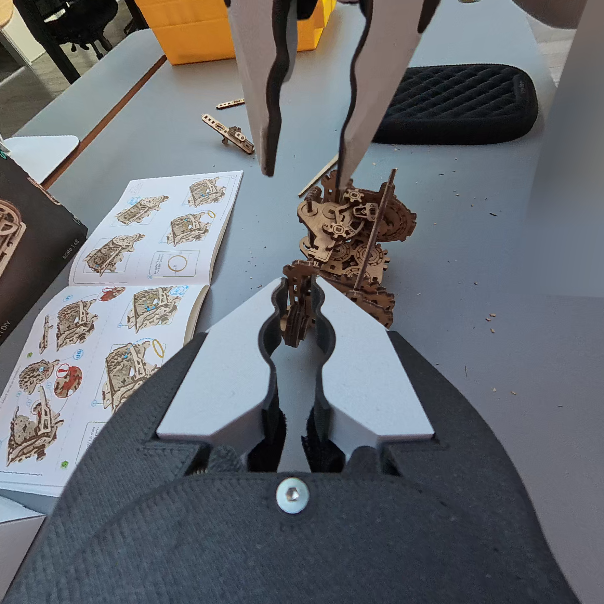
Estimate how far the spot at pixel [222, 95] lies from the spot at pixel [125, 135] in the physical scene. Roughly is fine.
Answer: About 15cm.
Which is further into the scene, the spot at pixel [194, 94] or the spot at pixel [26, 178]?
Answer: The spot at pixel [194, 94].
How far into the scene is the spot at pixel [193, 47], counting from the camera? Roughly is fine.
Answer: About 46cm.
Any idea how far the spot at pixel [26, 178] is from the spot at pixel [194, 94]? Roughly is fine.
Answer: About 29cm.
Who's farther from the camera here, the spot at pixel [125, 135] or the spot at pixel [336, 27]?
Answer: The spot at pixel [336, 27].
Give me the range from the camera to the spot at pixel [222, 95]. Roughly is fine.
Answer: About 41cm.
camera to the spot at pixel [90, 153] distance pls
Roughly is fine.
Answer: About 38cm.
